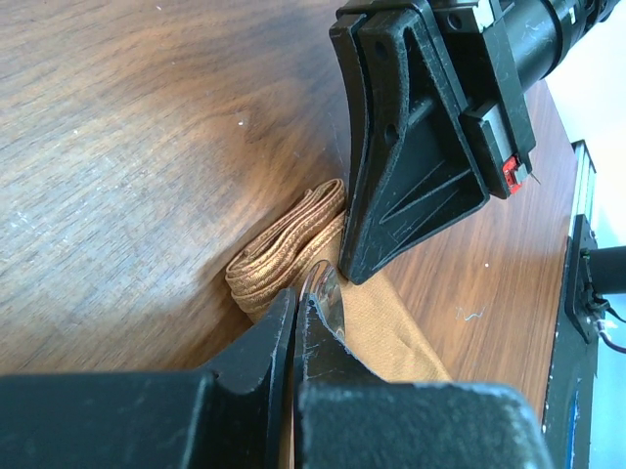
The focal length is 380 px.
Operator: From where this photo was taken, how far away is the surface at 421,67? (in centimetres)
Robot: 14.4 cm
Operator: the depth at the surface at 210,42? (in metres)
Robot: 0.180 m
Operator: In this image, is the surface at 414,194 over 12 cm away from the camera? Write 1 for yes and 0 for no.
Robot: 1
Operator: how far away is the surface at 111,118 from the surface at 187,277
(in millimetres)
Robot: 67 mm
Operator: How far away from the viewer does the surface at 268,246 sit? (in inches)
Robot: 6.5 in
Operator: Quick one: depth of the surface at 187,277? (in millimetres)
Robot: 153 mm
